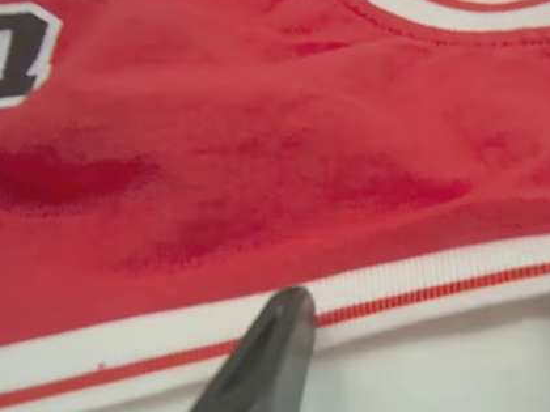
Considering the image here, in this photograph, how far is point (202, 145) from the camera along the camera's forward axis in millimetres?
134

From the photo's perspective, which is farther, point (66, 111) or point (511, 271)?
point (66, 111)

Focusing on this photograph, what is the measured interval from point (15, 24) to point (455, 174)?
0.10 m

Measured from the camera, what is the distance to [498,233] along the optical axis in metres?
0.11

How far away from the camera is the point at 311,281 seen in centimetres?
11.8

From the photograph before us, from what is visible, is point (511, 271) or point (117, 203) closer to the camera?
point (511, 271)

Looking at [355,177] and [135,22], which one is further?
[135,22]

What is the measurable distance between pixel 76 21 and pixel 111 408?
0.09 meters

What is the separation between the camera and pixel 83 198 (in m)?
0.15

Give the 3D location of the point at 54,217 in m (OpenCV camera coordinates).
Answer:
(-0.045, 0.003, 0.147)

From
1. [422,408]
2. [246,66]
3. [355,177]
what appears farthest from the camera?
[246,66]

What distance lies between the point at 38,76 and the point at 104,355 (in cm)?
6.4

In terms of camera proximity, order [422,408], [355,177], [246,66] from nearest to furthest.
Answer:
[422,408], [355,177], [246,66]

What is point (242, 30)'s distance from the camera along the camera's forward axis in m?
0.17

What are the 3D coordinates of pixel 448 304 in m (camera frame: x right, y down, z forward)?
(0.029, 0.017, 0.106)

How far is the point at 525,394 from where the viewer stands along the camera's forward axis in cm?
9.7

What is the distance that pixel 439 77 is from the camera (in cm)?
14.2

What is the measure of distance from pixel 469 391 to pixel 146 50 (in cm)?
10.0

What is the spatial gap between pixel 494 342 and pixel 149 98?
83 millimetres

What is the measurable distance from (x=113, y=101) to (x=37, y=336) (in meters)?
0.05

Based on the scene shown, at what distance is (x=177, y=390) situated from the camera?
0.11 metres

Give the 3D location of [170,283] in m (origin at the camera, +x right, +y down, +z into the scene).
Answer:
(-0.019, 0.015, 0.128)

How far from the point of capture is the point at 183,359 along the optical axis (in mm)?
116
